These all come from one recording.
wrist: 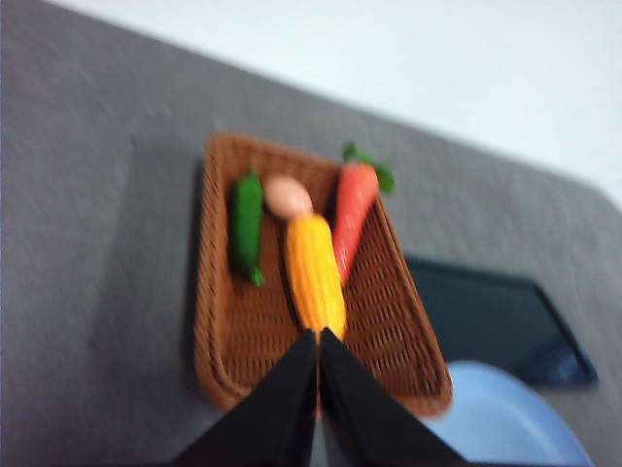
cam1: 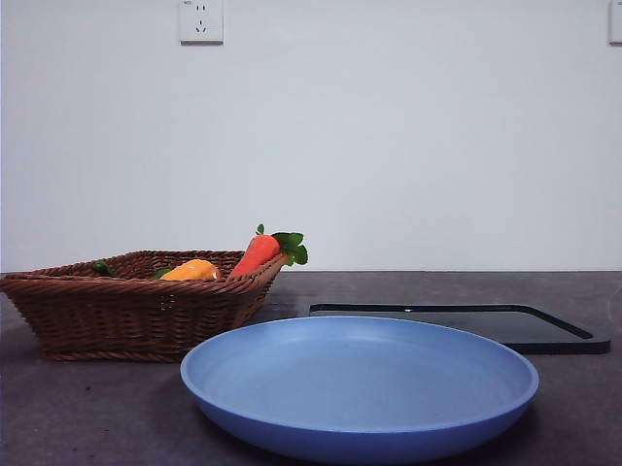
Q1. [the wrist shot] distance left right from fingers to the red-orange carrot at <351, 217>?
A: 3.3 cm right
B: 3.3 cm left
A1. A: 3.3 cm right

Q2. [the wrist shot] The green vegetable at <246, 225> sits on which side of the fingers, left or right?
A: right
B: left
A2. B: left

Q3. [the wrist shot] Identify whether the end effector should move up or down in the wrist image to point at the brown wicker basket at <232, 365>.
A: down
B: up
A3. A: down

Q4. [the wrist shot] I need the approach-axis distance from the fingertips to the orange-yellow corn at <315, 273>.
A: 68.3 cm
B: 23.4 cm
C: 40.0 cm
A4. B: 23.4 cm

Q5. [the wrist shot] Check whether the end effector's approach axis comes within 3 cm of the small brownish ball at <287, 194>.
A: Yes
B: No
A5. B: No

